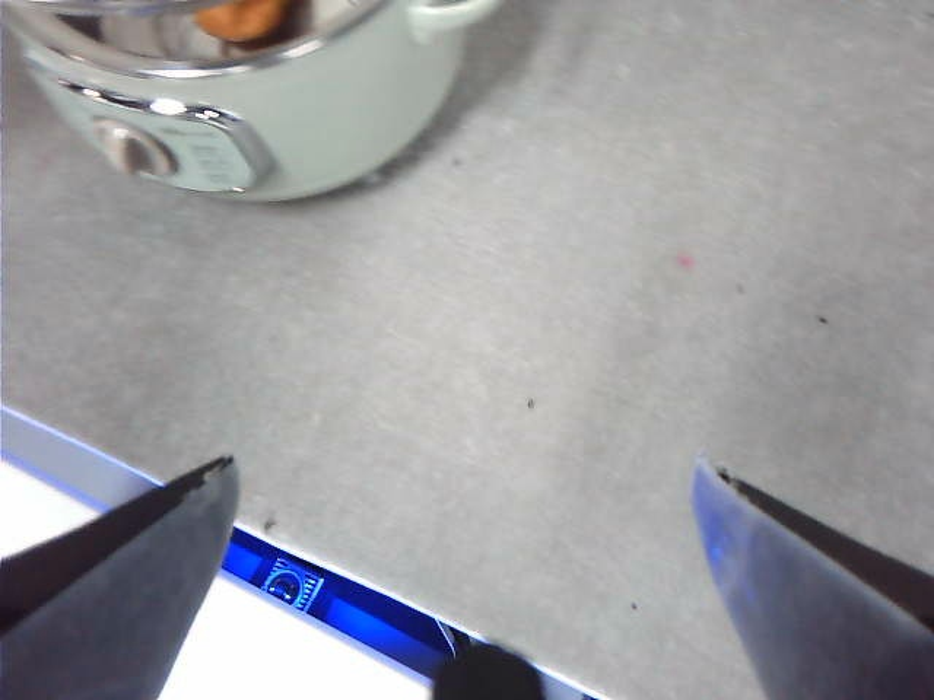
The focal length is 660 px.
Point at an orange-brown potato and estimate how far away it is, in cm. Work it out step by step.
Position in the image: (231, 22)
Edge pixels: (196, 21), (282, 21)
Apparent size = 282 - 196 = 86 px
Actual size ≈ 4.4 cm
Depth = focal length × actual size / apparent size = 660 × 4.4 / 86 = 33.8 cm
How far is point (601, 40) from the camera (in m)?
0.457
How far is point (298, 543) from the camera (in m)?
0.371
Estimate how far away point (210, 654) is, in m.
0.354
